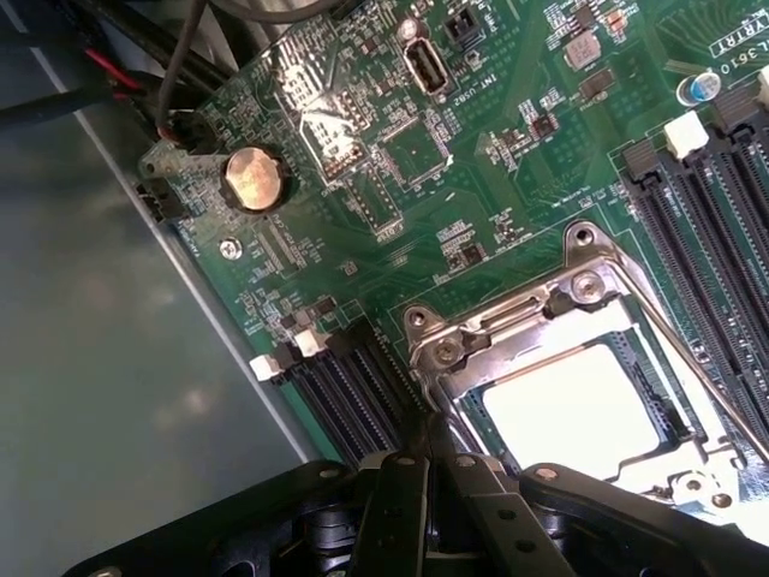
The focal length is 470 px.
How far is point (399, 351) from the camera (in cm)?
16.1
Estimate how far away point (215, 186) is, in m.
0.161
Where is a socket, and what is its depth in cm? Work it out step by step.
Position in the image: (577, 397)
Endpoints: (502, 443), (676, 335)
Apparent size = √((676 - 502)² + (443 - 335)²) = 205 px
Actual size ≈ 6.0 cm
Distance = focal length · actual size / apparent size = 470 · 6.0 / 205 = 13.8 cm
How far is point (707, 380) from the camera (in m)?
0.134
